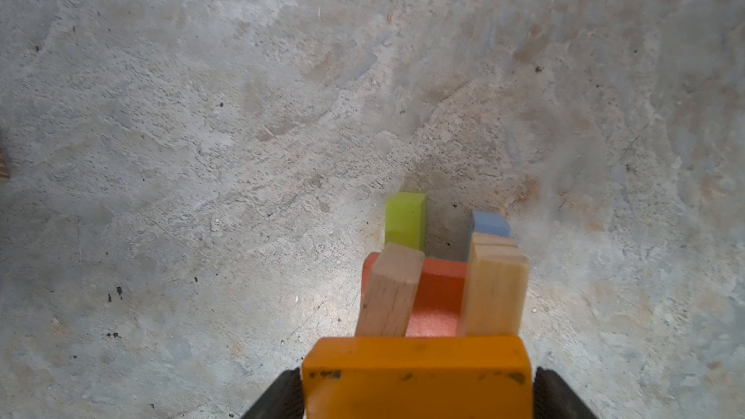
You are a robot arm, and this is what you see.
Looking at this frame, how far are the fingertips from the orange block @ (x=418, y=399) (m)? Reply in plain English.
The distance separating the orange block @ (x=418, y=399) from the fingertips is 0.011 m.
